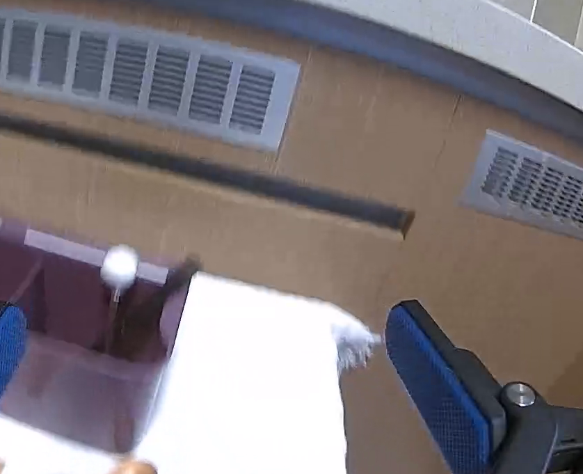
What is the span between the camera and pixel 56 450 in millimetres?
219

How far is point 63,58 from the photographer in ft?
1.029

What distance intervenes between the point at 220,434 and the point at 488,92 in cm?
36.0

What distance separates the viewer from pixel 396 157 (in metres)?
0.379

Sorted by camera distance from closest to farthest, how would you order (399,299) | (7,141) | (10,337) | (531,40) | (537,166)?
(10,337)
(531,40)
(7,141)
(537,166)
(399,299)

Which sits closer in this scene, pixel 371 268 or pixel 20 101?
pixel 20 101

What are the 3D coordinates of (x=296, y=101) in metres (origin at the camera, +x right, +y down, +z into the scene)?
(0.006, -0.113, 0.350)

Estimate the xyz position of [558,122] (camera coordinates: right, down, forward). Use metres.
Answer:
(0.283, -0.102, 0.370)

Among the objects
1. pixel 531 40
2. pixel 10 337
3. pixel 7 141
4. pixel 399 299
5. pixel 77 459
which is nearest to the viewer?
pixel 10 337

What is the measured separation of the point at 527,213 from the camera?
417mm

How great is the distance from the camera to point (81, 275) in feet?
0.794

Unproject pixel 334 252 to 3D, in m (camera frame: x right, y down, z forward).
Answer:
(0.043, 0.016, 0.425)

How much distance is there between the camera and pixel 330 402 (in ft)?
1.101

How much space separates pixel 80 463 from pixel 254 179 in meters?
0.278

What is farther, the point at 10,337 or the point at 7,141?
the point at 7,141

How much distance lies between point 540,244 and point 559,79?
19.2 cm

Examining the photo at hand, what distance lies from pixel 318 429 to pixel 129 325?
6.51 inches

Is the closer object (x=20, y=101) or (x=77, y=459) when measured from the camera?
(x=77, y=459)

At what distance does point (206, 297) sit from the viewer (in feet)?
1.309

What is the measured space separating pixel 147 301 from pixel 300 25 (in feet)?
0.793

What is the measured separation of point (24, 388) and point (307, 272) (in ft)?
0.960

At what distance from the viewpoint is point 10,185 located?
1.223 feet

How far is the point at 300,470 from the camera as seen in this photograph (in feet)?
0.890
